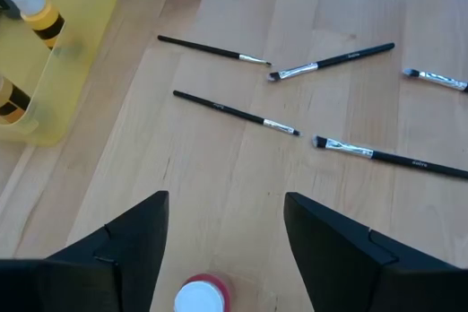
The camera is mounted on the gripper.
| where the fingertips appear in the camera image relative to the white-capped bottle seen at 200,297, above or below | Above. |
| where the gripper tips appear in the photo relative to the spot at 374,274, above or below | Above. |
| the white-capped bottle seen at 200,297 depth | 157 millimetres. |
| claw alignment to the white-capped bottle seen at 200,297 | Left: 9 millimetres, down: 72 millimetres. |
